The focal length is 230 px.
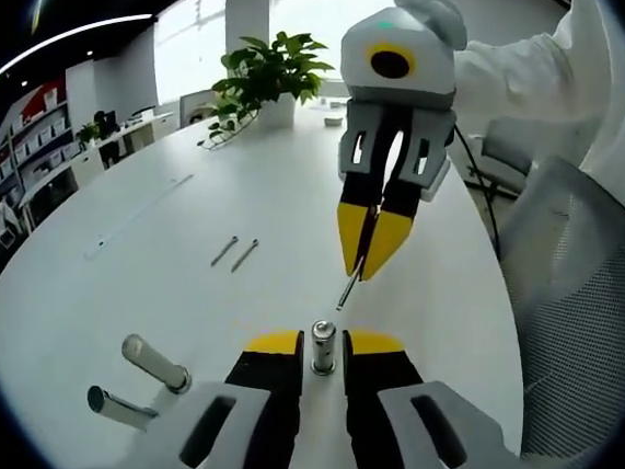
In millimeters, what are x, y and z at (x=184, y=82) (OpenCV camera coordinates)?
(-2000, -2312, 2592)

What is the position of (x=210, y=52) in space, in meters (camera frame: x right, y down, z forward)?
(-1.421, -2.471, 2.198)

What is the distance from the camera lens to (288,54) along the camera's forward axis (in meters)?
0.606

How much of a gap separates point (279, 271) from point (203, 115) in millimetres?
1869

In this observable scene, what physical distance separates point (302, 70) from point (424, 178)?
704mm

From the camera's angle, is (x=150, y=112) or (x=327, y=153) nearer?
(x=327, y=153)

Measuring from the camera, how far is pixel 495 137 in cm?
134.8

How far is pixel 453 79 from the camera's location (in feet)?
0.315

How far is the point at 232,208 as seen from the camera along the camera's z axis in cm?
33.7

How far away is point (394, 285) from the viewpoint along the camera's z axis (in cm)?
21.8

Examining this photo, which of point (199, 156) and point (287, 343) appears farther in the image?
point (199, 156)

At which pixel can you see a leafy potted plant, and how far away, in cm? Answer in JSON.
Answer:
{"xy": [266, 71], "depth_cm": 60.0}

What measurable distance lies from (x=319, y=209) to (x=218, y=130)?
18.08 inches

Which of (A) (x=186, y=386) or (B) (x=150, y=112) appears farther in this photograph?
(B) (x=150, y=112)

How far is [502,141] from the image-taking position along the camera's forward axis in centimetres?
131.4

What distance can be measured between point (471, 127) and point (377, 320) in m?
2.394

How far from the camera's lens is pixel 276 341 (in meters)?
0.096

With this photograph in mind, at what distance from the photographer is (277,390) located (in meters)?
0.062
